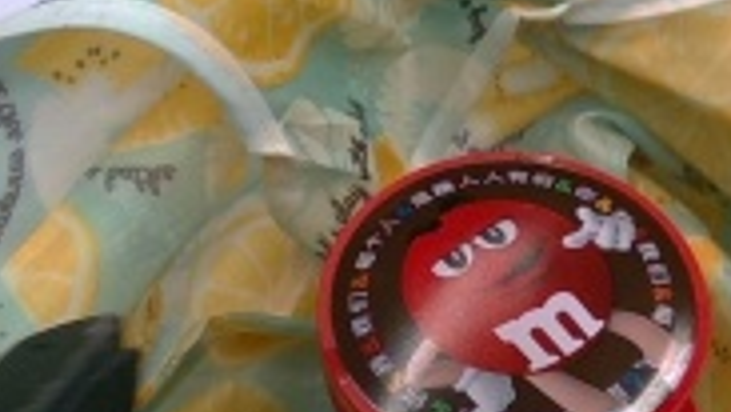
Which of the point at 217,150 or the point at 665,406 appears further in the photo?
the point at 217,150

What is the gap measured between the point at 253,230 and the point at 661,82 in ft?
0.359

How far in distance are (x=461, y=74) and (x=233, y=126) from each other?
69 mm

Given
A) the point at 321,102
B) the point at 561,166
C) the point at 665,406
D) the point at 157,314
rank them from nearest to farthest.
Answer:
the point at 665,406, the point at 561,166, the point at 321,102, the point at 157,314

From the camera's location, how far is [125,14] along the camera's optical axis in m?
0.155

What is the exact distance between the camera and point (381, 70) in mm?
223

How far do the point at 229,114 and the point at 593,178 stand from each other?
2.68 inches

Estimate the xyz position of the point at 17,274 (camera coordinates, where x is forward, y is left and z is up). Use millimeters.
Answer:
(160, 64, -13)

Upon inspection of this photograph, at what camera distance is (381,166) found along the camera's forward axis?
0.217 metres

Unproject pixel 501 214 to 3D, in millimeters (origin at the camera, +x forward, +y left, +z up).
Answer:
(151, -24, -2)

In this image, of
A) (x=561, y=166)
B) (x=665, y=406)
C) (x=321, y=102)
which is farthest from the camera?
(x=321, y=102)

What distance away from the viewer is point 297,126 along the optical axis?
0.585 feet

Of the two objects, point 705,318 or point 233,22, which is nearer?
point 705,318

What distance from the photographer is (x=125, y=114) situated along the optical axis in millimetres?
183

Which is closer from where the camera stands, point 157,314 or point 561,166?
point 561,166

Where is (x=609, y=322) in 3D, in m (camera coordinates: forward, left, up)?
(0.136, -0.039, -0.018)

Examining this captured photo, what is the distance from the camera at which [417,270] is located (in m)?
0.145

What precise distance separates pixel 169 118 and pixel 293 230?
1.56 inches

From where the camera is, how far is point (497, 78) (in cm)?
22.8

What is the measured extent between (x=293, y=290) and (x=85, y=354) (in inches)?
4.67

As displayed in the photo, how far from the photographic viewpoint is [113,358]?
0.090 meters

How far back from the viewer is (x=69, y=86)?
18.1 centimetres
